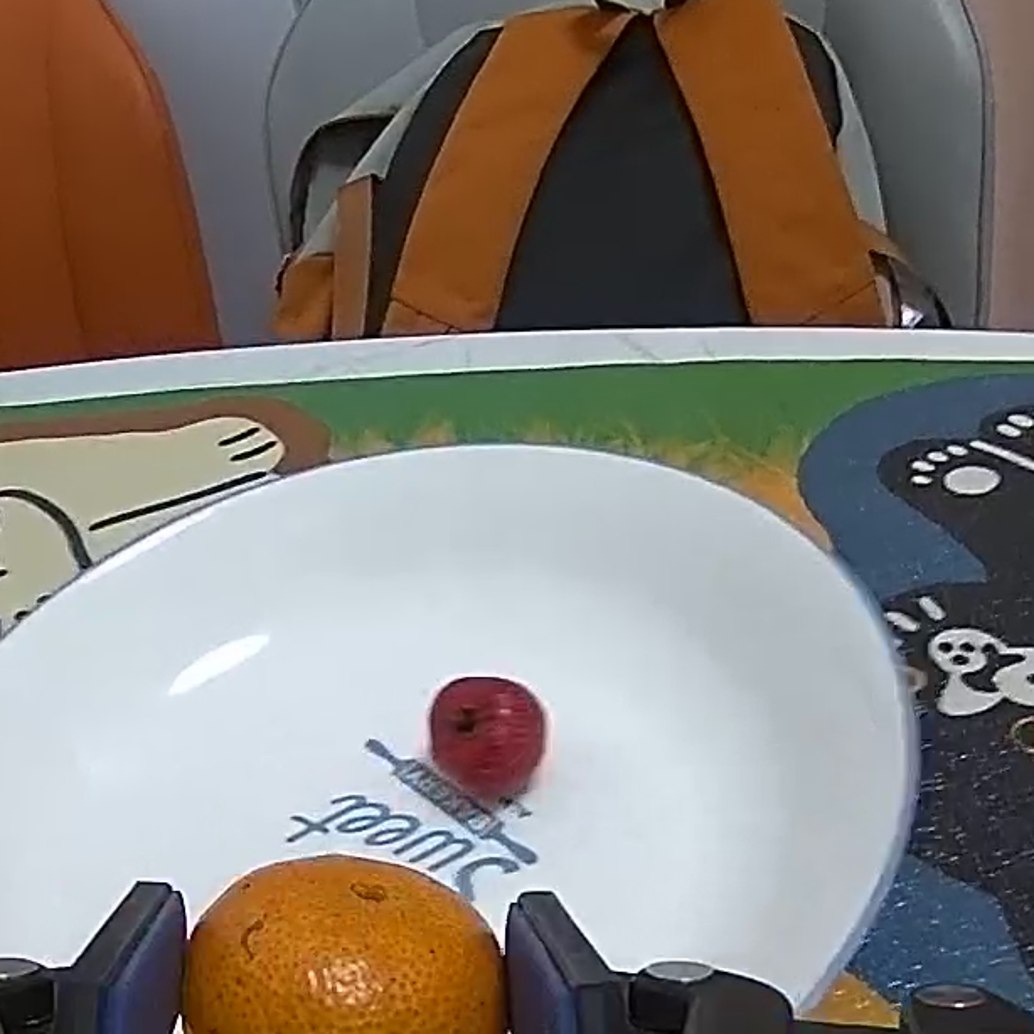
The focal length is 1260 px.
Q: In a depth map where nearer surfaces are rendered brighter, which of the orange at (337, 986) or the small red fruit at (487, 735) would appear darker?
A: the small red fruit
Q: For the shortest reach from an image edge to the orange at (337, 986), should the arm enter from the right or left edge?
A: left
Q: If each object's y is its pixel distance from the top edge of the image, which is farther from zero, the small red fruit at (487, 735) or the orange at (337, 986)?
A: the orange
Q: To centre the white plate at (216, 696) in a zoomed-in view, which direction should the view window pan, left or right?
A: left
